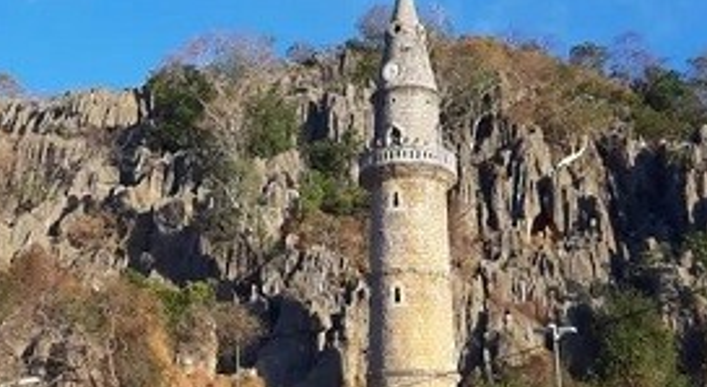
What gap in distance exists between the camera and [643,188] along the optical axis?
78564 millimetres

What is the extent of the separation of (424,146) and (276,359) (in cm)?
1414

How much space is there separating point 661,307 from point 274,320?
56.5 feet

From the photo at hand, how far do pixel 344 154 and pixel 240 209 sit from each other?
10.3m

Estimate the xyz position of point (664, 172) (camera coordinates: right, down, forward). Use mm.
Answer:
(16565, -1125, 78195)

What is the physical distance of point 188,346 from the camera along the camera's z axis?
58.5 meters

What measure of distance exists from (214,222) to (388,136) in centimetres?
1886

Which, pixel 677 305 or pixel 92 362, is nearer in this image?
pixel 92 362

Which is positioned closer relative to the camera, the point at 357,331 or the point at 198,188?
the point at 357,331

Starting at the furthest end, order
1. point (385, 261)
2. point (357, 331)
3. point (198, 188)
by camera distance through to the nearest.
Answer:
1. point (198, 188)
2. point (357, 331)
3. point (385, 261)

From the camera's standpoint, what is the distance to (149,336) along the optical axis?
56153mm

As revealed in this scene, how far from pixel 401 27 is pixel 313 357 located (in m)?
14.9

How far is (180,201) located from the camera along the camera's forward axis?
7360 centimetres

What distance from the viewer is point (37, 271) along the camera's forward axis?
5947cm

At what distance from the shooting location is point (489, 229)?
246 feet

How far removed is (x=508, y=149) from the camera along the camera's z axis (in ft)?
261

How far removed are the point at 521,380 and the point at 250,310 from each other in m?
12.4

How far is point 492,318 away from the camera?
64410mm

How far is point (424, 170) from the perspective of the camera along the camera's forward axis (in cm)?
5264

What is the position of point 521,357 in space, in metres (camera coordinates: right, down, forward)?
(6.98, 6.82, 61.21)

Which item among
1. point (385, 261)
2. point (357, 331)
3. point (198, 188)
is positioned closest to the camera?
point (385, 261)

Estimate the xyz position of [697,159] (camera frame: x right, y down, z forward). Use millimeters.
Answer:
(18014, -1785, 76722)

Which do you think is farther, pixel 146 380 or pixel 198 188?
pixel 198 188
